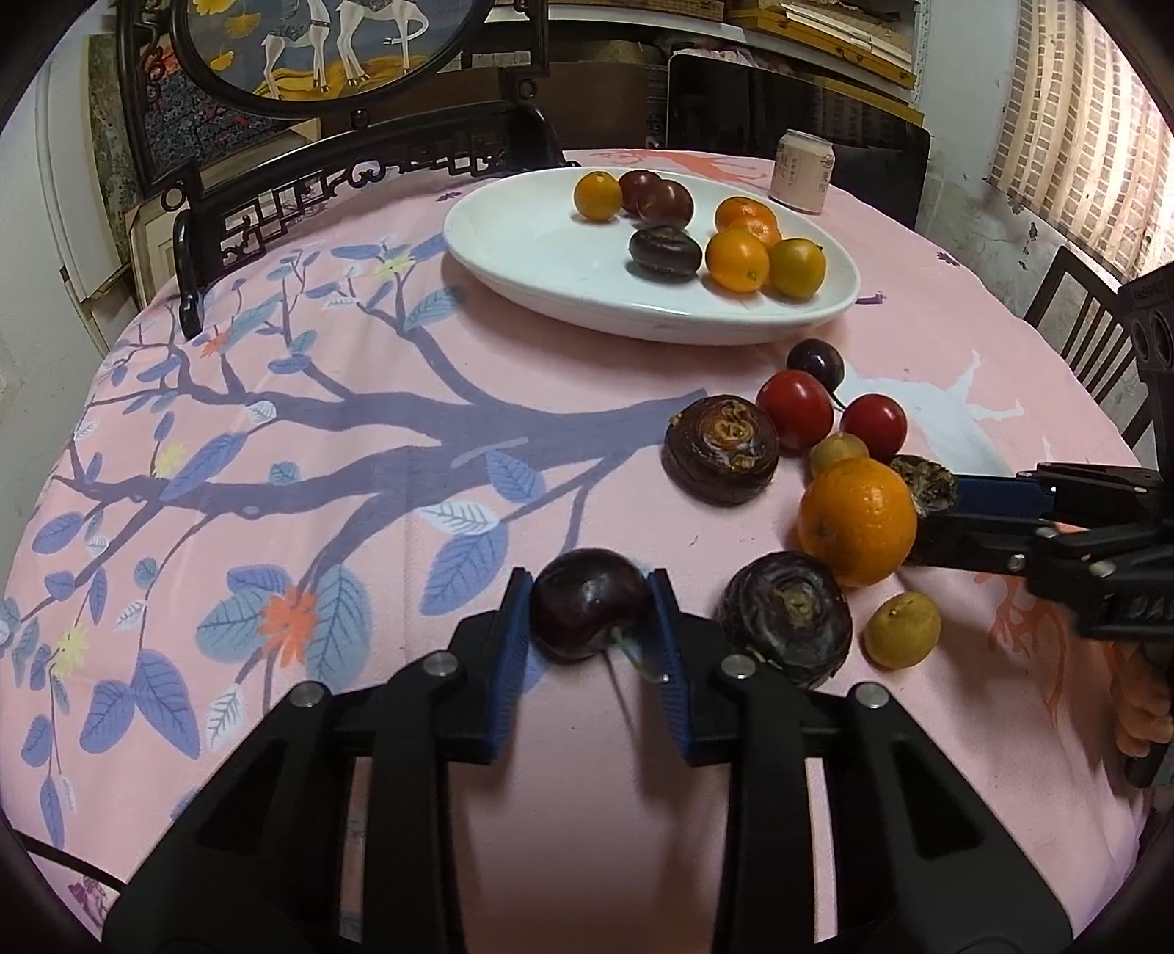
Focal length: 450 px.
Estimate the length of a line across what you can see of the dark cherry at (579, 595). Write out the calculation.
Real size ~ 2.5 cm
Endpoints: (555, 559), (610, 641)
Size in pixels = sqrt((610 - 555)**2 + (641 - 559)**2) = 99 px
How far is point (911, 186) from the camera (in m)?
1.05
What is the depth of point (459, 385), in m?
0.18
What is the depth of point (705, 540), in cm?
14.2
